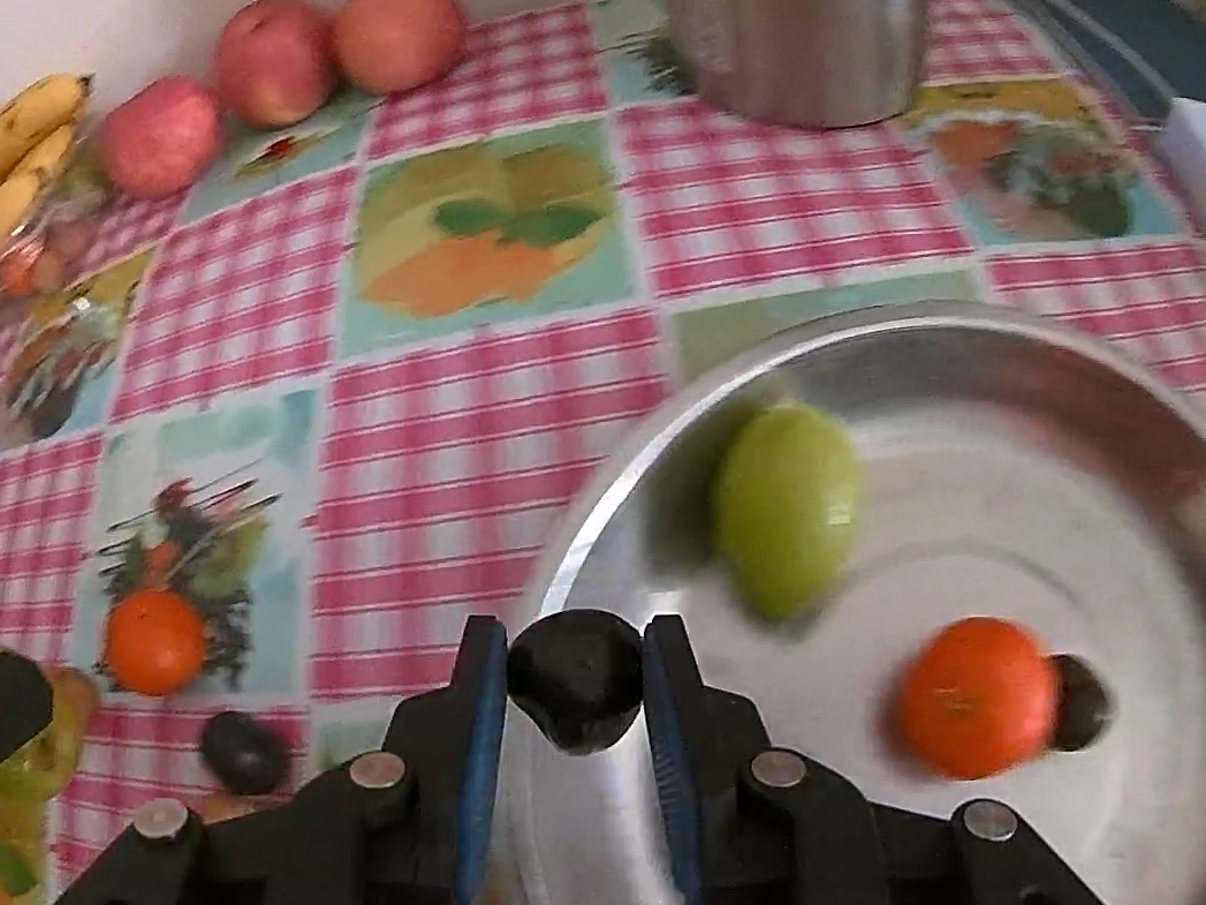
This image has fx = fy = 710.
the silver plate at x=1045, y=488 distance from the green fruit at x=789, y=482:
0.091 metres
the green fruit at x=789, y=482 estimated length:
0.056 metres
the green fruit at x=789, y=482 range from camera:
0.166 metres
